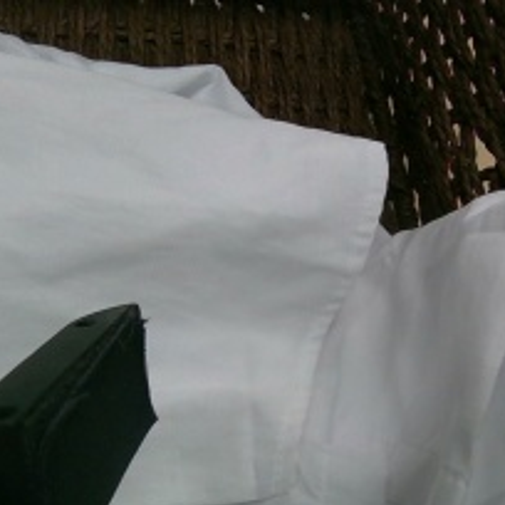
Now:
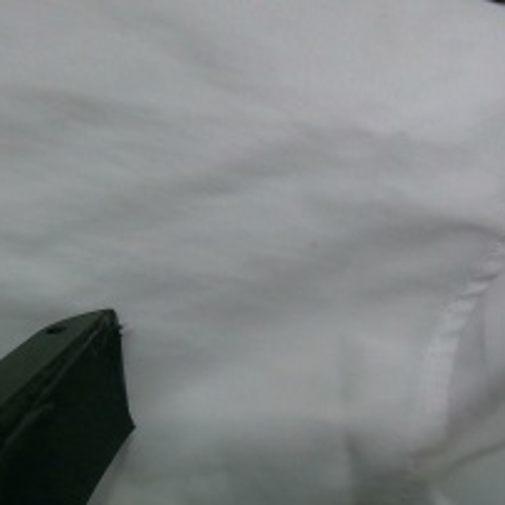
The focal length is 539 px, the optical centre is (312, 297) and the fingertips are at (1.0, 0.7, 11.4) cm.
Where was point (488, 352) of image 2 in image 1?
[343, 351]
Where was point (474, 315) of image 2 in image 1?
[335, 326]
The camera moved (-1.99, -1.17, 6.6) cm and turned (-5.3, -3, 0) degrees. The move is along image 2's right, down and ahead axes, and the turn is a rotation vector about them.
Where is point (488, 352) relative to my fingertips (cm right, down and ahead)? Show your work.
Match in image 1: (343, 351)
Lens distortion: small
With the camera's turn undone = (343, 351) rotated by (5.3, 3, 0) degrees = (371, 301)
Parallax in x = 371 - 488 = -117 px
Pixels from centre = 371 - 312 = 59 px
Depth = (focal length * move right - pixels from centre * move ahead) / parallax = (539 * (-1.99) - 59 * 6.6) / (-117) = (-1072.61 - 389.4) / (-117) = -1462.01 / (-117) = 12.5 cm
Right of the camera = (x - centre x) * depth / focal length = (488 - 312) * 12.5 / 539 = 4.1 cm
Down from the camera = (y - centre y) * depth / focal length = (352 - 297) * 12.5 / 539 = 1.3 cm
Offset = (right, down, depth) - fingertips = (4.1, 1.3, 12.5) - (1.0, 0.7, 11.4) = (3.1, 0.6, 1.1) cm
Would the fingertips close on that exact spot? maybe
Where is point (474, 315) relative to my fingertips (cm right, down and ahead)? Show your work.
Match in image 1: (335, 326)
Lens distortion: small
With the camera's turn undone = (335, 326) rotated by (5.3, 3, 0) degrees = (363, 276)
Parallax in x = 363 - 474 = -111 px
Pixels from centre = 363 - 312 = 51 px
Depth = (focal length * move right - pixels from centre * move ahead) / parallax = (539 * (-1.99) - 51 * 6.6) / (-111) = (-1072.61 - 336.6) / (-111) = -1409.21 / (-111) = 12.7 cm
Right of the camera = (x - centre x) * depth / focal length = (474 - 312) * 12.7 / 539 = 3.8 cm
Down from the camera = (y - centre y) * depth / focal length = (315 - 297) * 12.7 / 539 = 0.4 cm
Offset = (right, down, depth) - fingertips = (3.8, 0.4, 12.7) - (1.0, 0.7, 11.4) = (2.8, -0.3, 1.3) cm
Would the fingertips close on that exact spot? maybe
